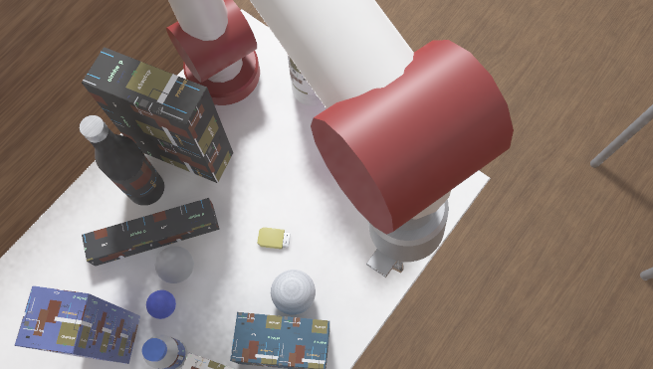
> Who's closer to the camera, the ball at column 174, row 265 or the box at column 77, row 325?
the box
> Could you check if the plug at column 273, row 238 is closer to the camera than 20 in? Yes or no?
no
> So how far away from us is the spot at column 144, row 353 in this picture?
approx. 31.2 in
